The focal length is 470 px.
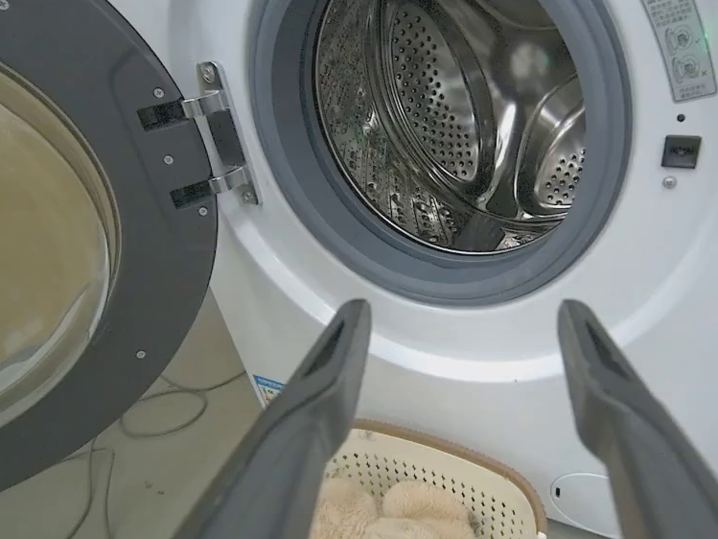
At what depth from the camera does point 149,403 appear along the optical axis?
3.073ft

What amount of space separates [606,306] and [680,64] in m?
0.19

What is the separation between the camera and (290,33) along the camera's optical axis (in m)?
0.43

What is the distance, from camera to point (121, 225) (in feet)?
1.48

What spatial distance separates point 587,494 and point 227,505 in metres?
0.52

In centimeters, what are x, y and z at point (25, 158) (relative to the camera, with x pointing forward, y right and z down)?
(38.8, -23.9, -8.0)

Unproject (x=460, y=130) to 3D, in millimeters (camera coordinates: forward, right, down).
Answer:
(762, 165, -227)

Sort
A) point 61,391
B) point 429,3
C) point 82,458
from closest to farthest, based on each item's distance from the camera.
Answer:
1. point 61,391
2. point 429,3
3. point 82,458

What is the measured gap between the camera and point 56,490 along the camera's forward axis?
31.21 inches

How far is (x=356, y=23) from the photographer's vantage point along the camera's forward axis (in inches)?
28.69

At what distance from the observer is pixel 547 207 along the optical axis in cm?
73.0

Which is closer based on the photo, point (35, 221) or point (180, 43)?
point (35, 221)

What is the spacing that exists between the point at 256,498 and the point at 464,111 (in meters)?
0.76

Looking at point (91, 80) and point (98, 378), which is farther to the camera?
point (98, 378)

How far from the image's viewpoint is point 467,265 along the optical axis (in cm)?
47.9

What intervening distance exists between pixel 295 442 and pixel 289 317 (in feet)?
1.69

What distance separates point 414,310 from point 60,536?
2.037ft

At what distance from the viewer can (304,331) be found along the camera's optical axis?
1.909 feet

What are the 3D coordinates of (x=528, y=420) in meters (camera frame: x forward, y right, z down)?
(0.456, 0.172, 0.156)

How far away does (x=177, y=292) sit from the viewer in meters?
0.50

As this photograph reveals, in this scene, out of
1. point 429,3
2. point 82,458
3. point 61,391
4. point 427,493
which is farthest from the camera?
point 82,458

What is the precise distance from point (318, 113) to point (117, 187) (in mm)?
198

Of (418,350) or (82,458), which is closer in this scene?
(418,350)
